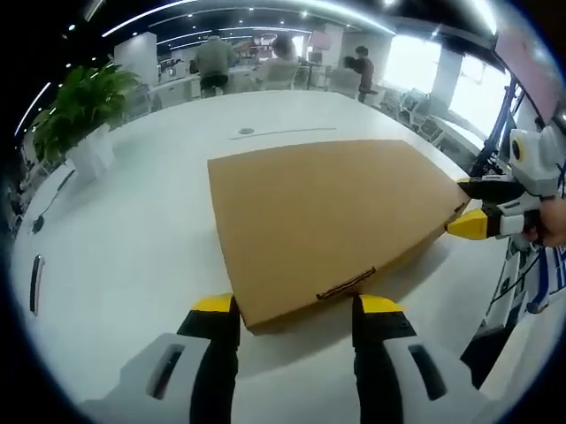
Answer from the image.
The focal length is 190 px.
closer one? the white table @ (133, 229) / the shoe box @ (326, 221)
The shoe box, by the look of it.
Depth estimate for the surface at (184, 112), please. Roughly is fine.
Close to 58 cm.
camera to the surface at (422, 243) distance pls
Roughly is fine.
Approximately 13 cm.
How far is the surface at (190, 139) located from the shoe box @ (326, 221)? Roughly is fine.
Close to 44 cm.
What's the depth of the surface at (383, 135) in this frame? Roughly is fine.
Close to 51 cm.
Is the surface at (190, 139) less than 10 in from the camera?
no
